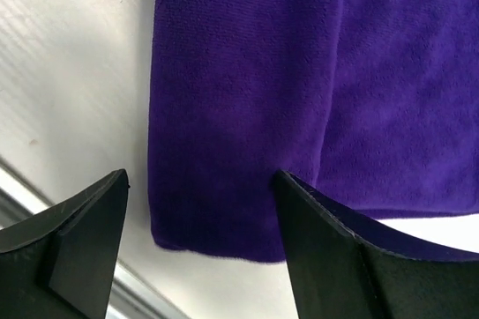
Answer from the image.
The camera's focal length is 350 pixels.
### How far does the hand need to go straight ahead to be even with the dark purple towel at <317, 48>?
Approximately 35 mm.

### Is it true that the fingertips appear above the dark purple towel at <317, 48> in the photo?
No.

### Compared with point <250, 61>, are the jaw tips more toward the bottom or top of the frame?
Bottom.

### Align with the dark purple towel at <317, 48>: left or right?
Right.

